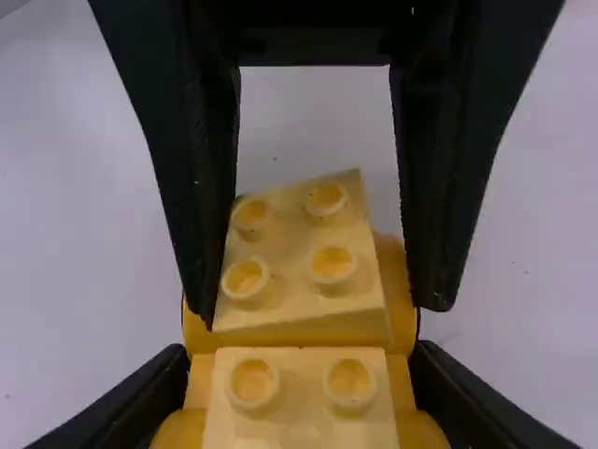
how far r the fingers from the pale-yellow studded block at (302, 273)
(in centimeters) 3.3 centimeters.
